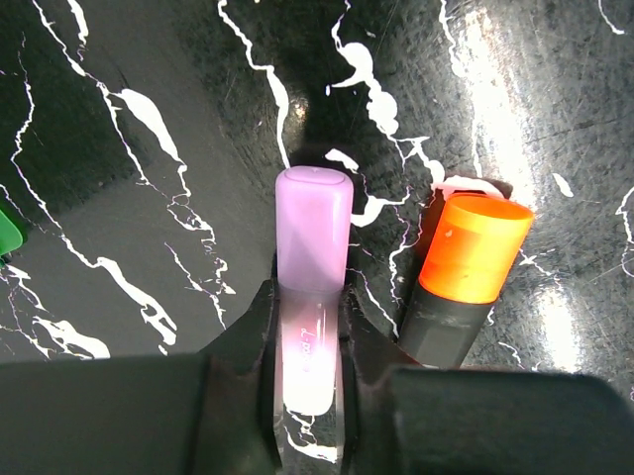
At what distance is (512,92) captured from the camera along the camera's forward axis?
0.354 ft

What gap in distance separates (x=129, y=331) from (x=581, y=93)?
0.650 ft

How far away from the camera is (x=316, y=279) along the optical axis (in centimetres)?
12.6

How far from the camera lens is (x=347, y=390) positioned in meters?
0.090

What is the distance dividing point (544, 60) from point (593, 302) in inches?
3.53

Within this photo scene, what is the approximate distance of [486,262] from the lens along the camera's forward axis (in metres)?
0.117

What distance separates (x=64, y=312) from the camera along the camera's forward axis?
181 mm

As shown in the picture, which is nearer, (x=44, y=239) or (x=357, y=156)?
(x=357, y=156)

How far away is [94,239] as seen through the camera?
156 millimetres

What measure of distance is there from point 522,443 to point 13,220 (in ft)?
0.625

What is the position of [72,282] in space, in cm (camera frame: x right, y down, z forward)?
(-10.9, 1.8, 17.0)

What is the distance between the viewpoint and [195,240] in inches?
5.87

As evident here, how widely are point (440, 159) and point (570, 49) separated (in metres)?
0.043

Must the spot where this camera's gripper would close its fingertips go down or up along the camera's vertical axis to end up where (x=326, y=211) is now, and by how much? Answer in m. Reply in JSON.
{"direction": "up", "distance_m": 0.028}

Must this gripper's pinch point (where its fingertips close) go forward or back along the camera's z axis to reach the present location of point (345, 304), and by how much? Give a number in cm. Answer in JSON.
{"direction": "back", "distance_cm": 3.0}

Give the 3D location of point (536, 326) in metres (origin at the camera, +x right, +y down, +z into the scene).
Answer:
(0.085, 0.033, 0.149)

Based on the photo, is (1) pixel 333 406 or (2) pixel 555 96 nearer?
(2) pixel 555 96

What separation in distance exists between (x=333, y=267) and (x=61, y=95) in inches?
4.16

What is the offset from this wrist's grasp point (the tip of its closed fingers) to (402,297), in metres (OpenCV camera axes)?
(0.035, 0.003, 0.001)

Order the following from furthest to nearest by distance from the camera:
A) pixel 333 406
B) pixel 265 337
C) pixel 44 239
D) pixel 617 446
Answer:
1. pixel 333 406
2. pixel 44 239
3. pixel 265 337
4. pixel 617 446

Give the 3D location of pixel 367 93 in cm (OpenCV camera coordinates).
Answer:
(1.4, -4.3, 11.3)

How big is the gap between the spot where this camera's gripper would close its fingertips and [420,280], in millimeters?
41

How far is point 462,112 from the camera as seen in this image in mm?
113

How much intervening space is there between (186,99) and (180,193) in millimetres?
34

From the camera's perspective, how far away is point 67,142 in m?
0.134

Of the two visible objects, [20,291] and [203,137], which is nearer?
[203,137]

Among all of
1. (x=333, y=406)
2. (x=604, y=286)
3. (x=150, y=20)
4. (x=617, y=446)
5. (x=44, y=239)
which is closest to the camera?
(x=617, y=446)
